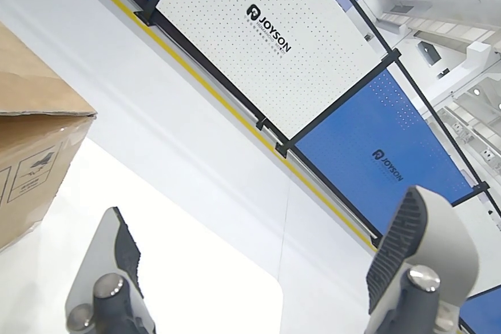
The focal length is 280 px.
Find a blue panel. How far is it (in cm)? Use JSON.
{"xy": [390, 150], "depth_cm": 234.9}
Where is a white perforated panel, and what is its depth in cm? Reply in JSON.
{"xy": [270, 18], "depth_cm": 170.6}
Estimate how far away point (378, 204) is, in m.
2.674
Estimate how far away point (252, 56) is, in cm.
186.5
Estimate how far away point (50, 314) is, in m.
0.248
